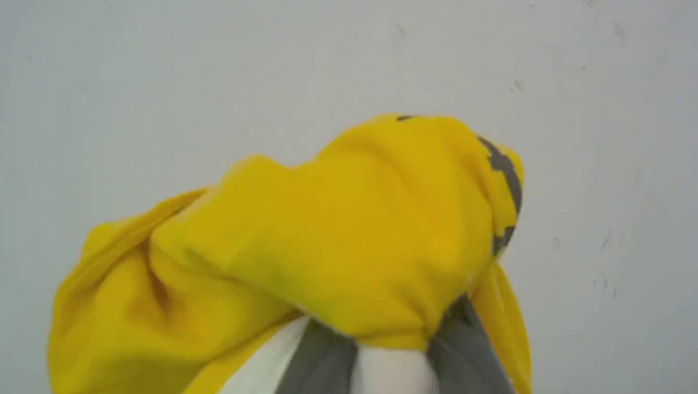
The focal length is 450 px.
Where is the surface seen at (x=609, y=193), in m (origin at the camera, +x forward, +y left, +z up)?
(0.454, -0.280, 0.004)

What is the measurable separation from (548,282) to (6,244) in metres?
0.52

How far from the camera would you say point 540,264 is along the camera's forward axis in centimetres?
46.8

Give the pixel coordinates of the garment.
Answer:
[336,240]

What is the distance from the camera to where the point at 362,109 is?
0.41 metres

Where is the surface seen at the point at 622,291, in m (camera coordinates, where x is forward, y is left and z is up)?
(0.488, -0.322, -0.111)

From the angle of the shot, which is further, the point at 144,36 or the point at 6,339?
the point at 6,339

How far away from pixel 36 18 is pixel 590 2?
1.506ft

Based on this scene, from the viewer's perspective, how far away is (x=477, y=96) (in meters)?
0.42

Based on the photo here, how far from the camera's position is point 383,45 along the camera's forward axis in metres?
0.40

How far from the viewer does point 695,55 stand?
42.3cm

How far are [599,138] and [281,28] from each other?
32.3 cm

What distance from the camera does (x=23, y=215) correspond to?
408mm

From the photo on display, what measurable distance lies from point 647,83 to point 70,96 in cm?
52.3

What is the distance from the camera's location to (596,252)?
0.47 meters

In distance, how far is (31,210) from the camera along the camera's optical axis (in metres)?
0.41

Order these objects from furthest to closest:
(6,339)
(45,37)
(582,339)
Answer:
(582,339) → (6,339) → (45,37)
